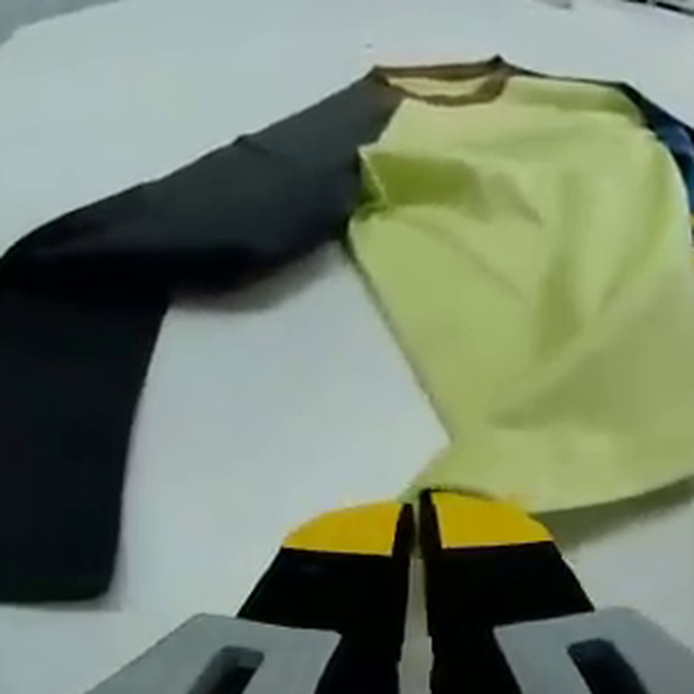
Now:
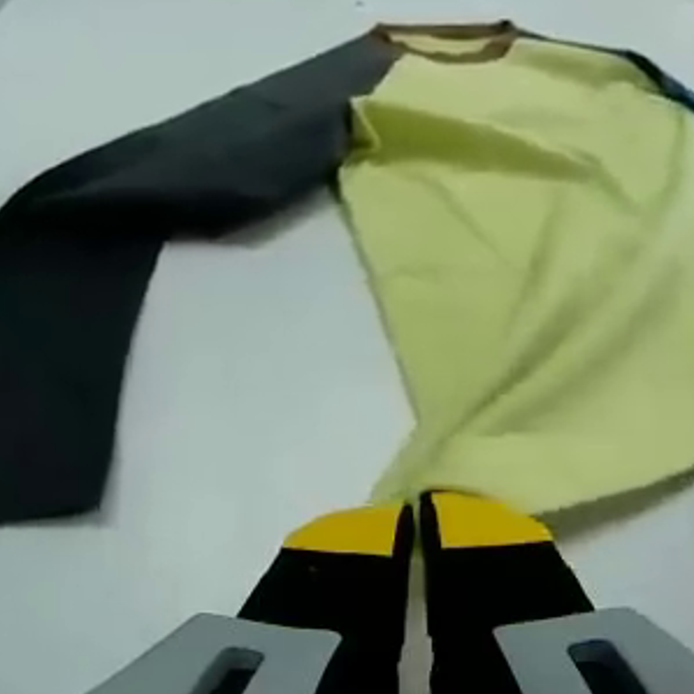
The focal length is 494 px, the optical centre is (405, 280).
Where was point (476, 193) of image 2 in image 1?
[489, 247]
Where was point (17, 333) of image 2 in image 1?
[22, 388]
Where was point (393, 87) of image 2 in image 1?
[397, 134]
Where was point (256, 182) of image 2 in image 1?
[266, 237]
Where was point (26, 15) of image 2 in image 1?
[30, 48]
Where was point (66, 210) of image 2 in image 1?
[71, 261]
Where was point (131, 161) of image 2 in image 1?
[136, 210]
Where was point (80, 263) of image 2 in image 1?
[86, 317]
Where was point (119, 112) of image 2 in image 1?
[124, 157]
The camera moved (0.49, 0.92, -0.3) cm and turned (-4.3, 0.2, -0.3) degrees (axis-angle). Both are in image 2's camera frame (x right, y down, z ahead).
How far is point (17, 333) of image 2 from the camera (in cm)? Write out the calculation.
In image 1: (22, 388)
Lens distortion: too large to triangulate
Depth ≈ 15.2 cm
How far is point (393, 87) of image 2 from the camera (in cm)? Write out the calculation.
In image 1: (397, 134)
Lens distortion: too large to triangulate
Depth ≈ 31.3 cm
